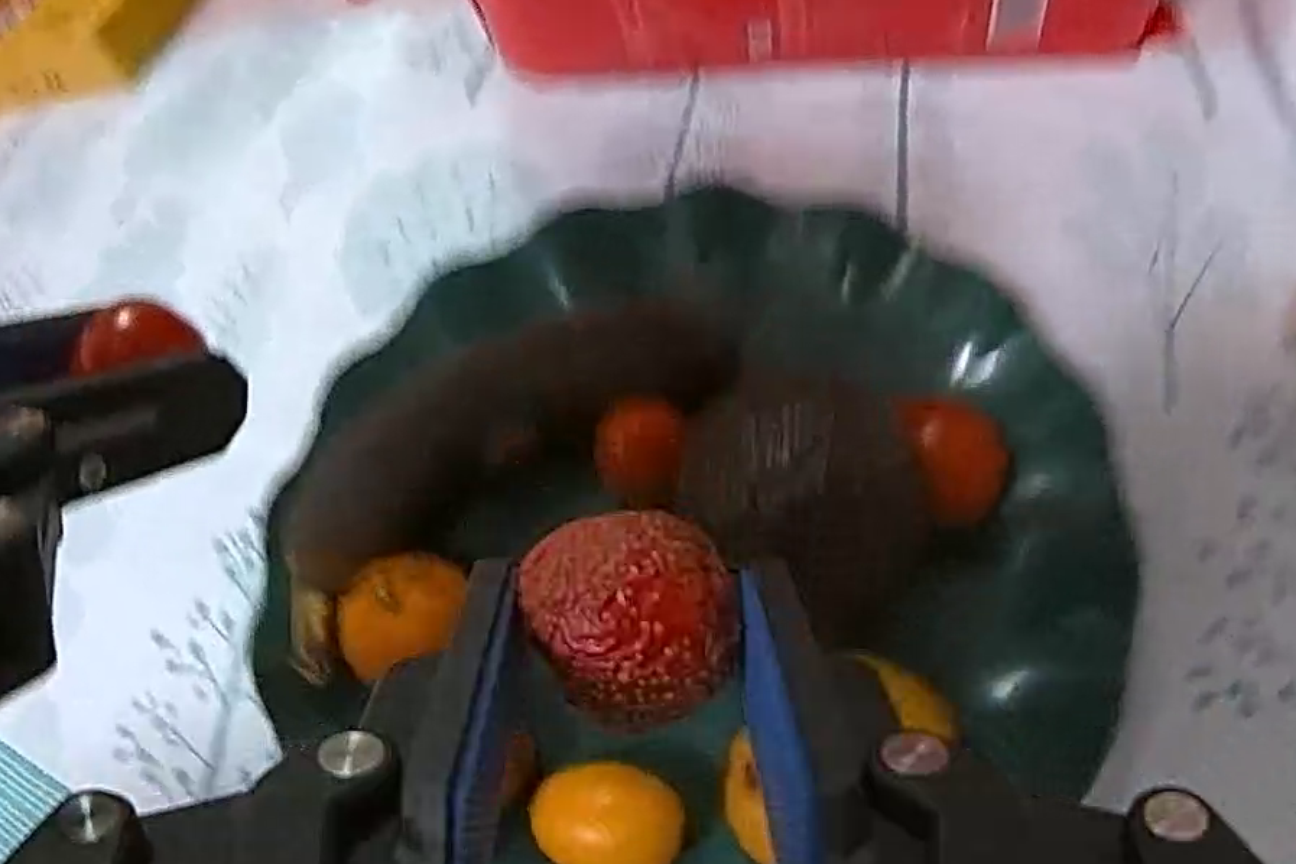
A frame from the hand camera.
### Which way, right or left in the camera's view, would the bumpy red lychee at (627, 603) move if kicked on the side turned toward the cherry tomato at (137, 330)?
right

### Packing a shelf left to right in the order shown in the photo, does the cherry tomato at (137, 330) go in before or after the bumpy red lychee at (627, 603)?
before

